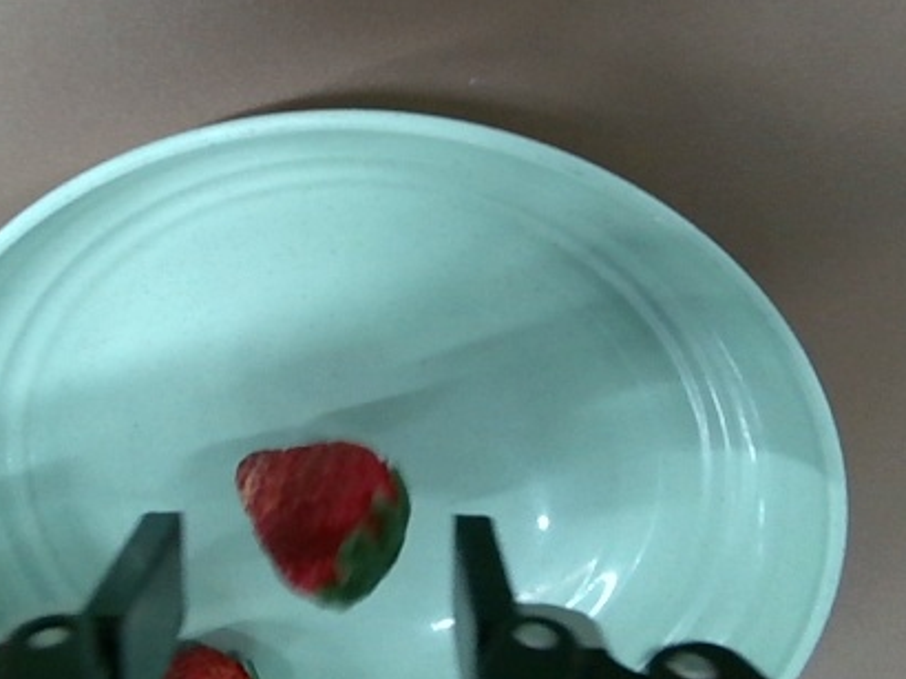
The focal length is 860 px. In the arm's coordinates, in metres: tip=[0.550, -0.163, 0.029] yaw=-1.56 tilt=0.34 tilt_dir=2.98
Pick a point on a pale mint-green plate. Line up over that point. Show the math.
Pale mint-green plate: pixel (443, 293)
Where the gripper would land: (315, 559)
Offset right in the picture ≈ 0.024 m
Offset up in the picture ≈ 0.041 m
Picture right, in the arm's axes = (cos(yaw), sin(yaw)) = (cos(-1.56), sin(-1.56)) = (0.011, -1.000)
Picture up, in the arm's axes = (-sin(yaw), cos(yaw)) = (1.000, 0.011)
Move = offset right · picture right + offset up · picture up = 0.024 · (0.011, -1.000) + 0.041 · (1.000, 0.011) = (0.041, -0.024) m
Goal = tip + move = (0.550, -0.163) + (0.041, -0.024) = (0.591, -0.187) m
Length of the move = √(0.041² + (-0.024)²) = 0.048 m
Already lined up (within 0.02 m)? 0.048 ≥ 0.02, so no
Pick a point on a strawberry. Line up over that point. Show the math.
Strawberry: pixel (325, 503)
Where the gripper would land: (315, 559)
Offset right in the picture ≈ 0.002 m
Offset up in the picture ≈ 0.010 m
Picture right, in the arm's axes = (cos(yaw), sin(yaw)) = (cos(-1.56), sin(-1.56)) = (0.011, -1.000)
Picture up, in the arm's axes = (-sin(yaw), cos(yaw)) = (1.000, 0.011)
Move = offset right · picture right + offset up · picture up = 0.002 · (0.011, -1.000) + 0.010 · (1.000, 0.011) = (0.010, -0.002) m
Goal = tip + move = (0.550, -0.163) + (0.010, -0.002) = (0.560, -0.165) m
Length of the move = √(0.010² + (-0.002)²) = 0.010 m
Already lined up (within 0.02 m)? 0.010 < 0.02, so yes
